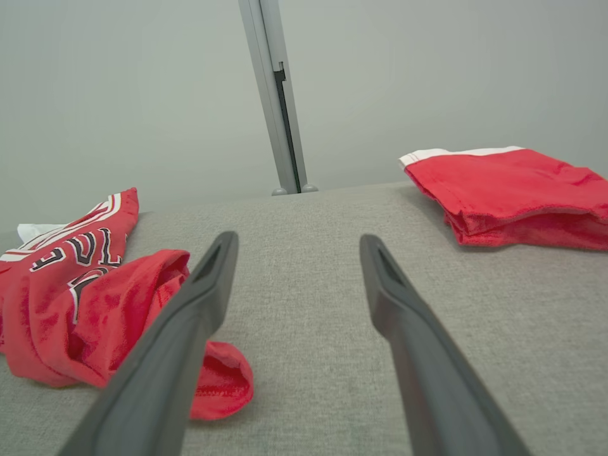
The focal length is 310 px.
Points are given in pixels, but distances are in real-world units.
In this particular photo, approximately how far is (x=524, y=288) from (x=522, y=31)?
522 mm

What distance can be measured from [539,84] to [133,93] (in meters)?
0.777

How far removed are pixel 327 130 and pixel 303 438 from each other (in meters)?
0.564

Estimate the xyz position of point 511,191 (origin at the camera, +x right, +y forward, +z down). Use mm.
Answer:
(166, 245, -29)

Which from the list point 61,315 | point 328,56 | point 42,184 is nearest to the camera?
point 61,315

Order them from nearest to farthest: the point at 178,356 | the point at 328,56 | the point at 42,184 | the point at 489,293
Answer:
the point at 178,356
the point at 489,293
the point at 328,56
the point at 42,184

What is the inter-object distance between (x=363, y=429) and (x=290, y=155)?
0.584 meters

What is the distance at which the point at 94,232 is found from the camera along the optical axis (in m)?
0.303

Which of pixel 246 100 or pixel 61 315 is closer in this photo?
pixel 61 315

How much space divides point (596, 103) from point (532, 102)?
0.119 m

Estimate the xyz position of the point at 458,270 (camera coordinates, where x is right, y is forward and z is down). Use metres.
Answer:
(0.116, 0.232, 0.032)

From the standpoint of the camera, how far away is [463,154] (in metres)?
0.330

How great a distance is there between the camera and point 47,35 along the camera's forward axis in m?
0.568

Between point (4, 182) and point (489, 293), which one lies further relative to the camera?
point (4, 182)

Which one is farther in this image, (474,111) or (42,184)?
(42,184)

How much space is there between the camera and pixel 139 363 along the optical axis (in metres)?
0.061

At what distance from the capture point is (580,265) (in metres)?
0.218

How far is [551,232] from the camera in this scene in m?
0.230

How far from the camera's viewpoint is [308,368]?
18.4 centimetres

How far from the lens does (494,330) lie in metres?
0.187

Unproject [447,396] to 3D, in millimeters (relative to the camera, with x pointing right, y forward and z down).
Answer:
(27, 59, 32)

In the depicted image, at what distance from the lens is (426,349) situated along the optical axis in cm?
6.7

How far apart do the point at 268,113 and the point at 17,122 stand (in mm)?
583
